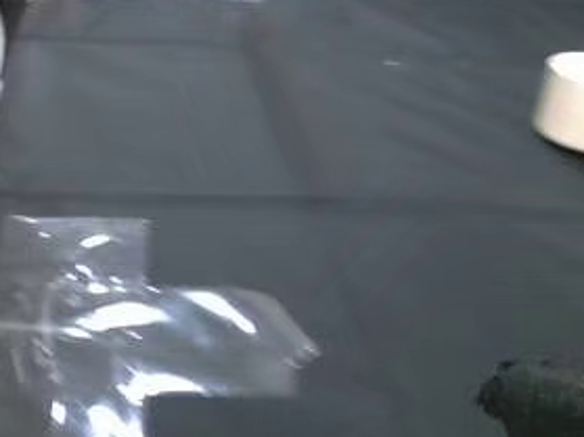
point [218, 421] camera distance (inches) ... 9.3
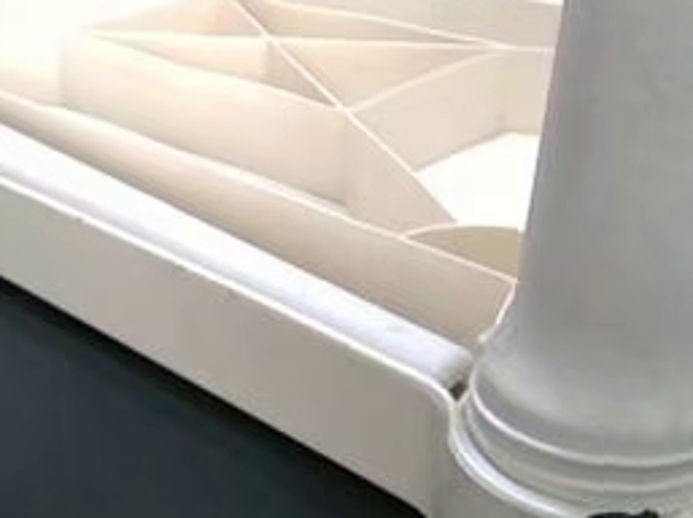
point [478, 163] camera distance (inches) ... 15.7
